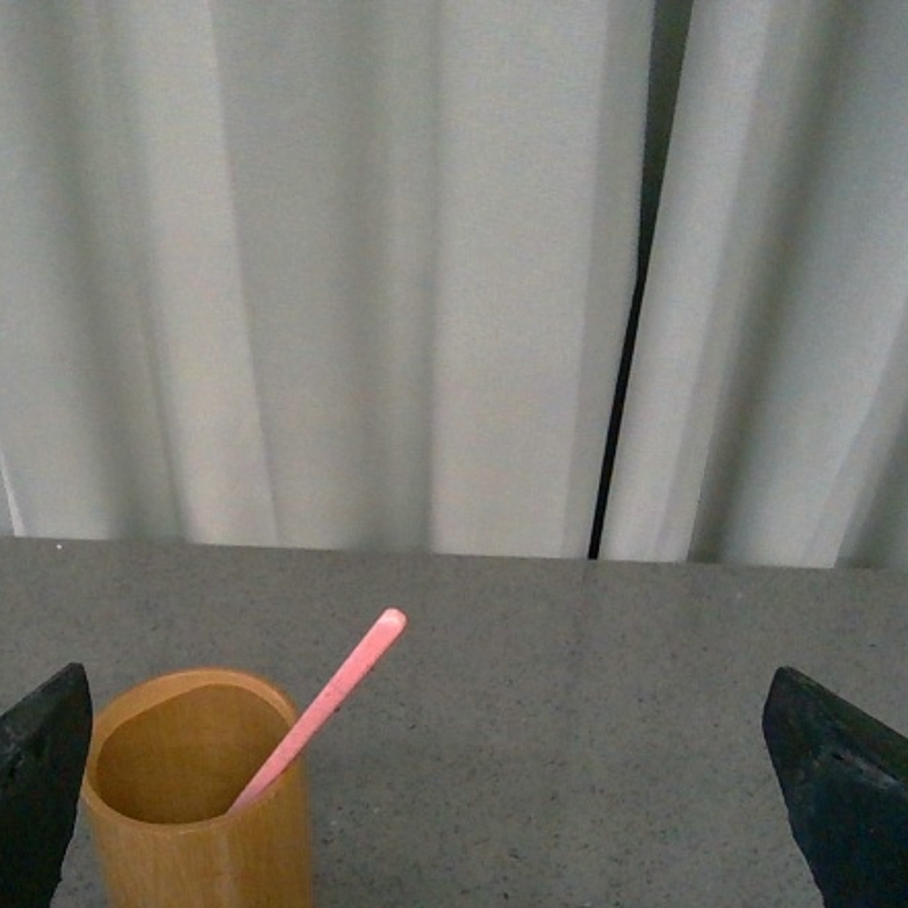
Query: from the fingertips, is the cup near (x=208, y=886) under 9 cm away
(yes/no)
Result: no
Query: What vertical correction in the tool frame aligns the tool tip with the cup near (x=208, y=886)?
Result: down: 17.9 cm
